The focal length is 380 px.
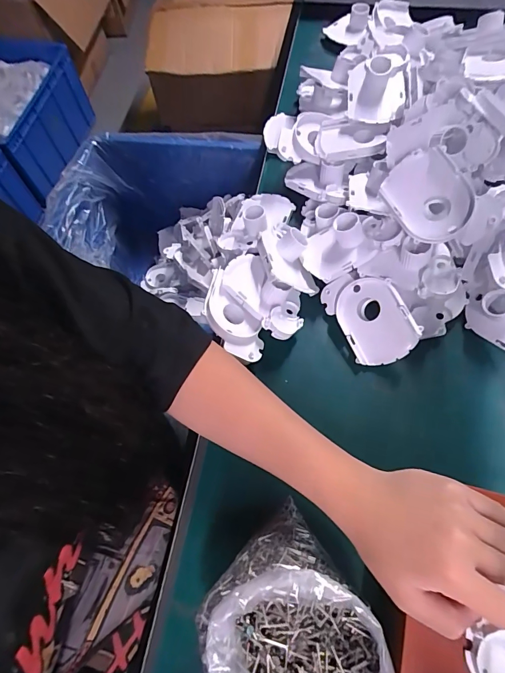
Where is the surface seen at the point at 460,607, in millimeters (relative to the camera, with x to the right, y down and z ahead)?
(125, 162, 230)

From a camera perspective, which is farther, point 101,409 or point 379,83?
point 379,83

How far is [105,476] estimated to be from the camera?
9.66 inches

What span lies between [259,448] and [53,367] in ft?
0.57

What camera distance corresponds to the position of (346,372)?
0.39 metres

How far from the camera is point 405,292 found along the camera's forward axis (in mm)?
396

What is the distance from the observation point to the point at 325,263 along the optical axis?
15.92 inches

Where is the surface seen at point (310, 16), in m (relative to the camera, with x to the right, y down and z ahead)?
(0.095, -0.525, 0.627)

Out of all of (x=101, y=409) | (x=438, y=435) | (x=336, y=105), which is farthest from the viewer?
(x=336, y=105)

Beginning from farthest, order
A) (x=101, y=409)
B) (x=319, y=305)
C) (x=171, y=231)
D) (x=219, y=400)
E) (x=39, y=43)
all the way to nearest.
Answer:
1. (x=39, y=43)
2. (x=171, y=231)
3. (x=319, y=305)
4. (x=219, y=400)
5. (x=101, y=409)

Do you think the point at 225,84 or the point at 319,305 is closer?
the point at 319,305

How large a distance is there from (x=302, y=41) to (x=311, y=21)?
3.6 centimetres

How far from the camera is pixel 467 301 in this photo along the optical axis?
399mm

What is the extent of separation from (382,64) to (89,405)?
0.47 m

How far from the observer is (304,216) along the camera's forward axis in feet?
1.53

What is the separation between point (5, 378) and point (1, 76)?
1521 mm

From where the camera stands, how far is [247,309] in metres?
0.40

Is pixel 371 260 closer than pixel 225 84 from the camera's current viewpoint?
Yes

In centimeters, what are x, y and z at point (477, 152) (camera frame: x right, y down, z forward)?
(22.6, -18.4, 38.4)

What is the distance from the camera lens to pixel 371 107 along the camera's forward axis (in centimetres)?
44.1

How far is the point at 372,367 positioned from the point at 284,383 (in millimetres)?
91

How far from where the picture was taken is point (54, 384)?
211 mm

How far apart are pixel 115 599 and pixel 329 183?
0.47 m
